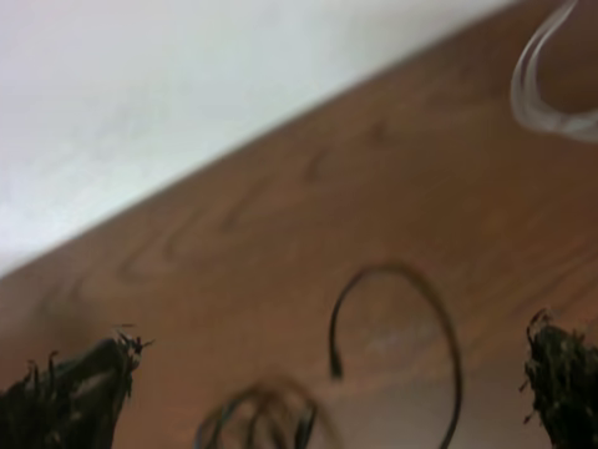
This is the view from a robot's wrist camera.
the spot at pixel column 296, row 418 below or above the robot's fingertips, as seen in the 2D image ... below
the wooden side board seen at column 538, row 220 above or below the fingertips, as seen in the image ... above
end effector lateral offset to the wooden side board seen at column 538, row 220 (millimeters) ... right: 207
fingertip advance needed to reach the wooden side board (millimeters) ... 277
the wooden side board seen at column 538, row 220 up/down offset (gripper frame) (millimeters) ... down: 85
